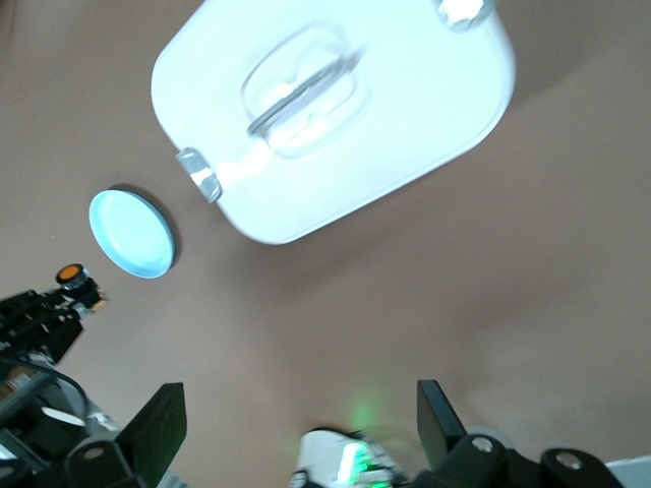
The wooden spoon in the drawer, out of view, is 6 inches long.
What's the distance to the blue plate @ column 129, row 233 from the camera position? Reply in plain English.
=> Depth: 0.757 m.
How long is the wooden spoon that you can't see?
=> 6 inches
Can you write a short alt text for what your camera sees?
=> A robot's view of a brown surface with a white lidded container, a small round plate and robot parts along the lower edge.
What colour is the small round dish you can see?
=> The small round dish is light blue.
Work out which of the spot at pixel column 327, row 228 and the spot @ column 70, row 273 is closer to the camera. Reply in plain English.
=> The spot @ column 70, row 273 is nearer the lens.
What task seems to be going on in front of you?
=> It isn't clear, but robot equipment seems to be set up to handle the items on a brown surface.
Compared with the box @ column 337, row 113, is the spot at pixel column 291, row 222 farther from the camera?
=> yes
